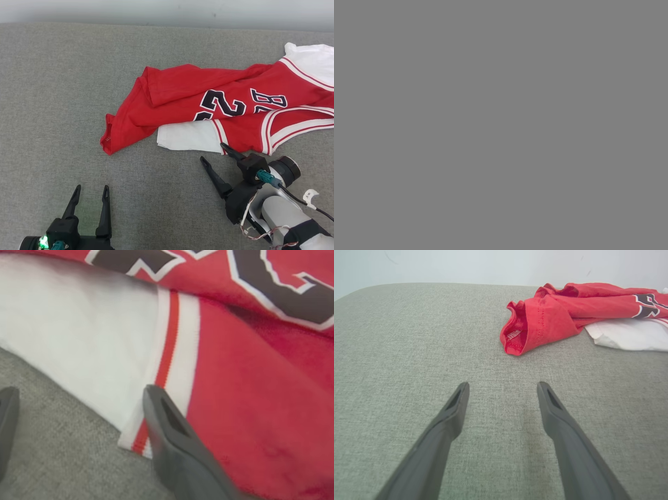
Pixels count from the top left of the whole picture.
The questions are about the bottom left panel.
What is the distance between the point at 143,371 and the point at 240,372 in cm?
3.3

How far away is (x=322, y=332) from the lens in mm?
135

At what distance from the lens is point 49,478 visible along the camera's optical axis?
0.085 m

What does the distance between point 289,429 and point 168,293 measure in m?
0.070

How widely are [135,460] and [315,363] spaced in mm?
78

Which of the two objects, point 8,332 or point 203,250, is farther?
point 203,250

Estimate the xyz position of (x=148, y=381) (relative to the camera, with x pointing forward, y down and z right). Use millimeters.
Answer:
(111, 2, -7)

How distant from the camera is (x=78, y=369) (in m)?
0.110

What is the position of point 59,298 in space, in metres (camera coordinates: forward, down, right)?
(0.132, -0.034, -0.046)

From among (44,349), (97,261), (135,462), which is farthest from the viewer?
(97,261)

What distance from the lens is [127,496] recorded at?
8.6 cm

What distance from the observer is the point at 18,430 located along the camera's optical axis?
93 millimetres

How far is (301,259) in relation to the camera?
153 mm

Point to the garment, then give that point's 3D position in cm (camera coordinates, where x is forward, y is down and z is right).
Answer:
(194, 300), at (13.4, -3.1, 1.0)

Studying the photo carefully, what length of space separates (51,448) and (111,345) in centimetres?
4.7

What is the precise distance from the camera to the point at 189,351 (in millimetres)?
119

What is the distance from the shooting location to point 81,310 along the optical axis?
0.425ft

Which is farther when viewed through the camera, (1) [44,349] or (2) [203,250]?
(2) [203,250]
